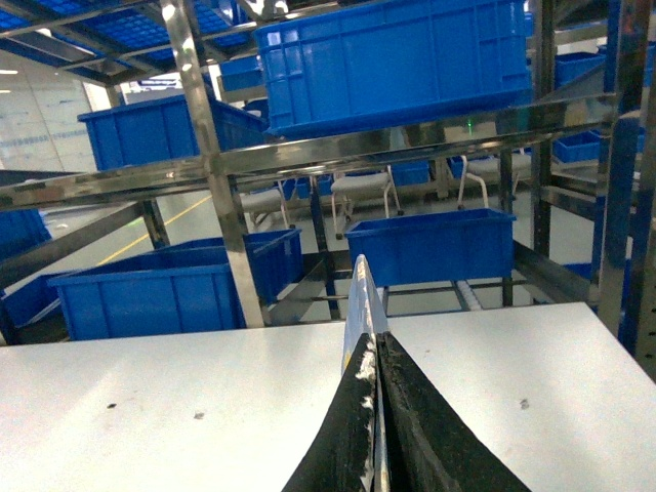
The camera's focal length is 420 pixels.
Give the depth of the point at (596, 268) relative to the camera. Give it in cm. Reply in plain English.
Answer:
72.0 cm from the camera.
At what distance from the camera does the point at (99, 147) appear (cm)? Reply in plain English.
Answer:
It's 106.6 cm away.
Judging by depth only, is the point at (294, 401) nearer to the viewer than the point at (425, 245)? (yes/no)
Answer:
yes
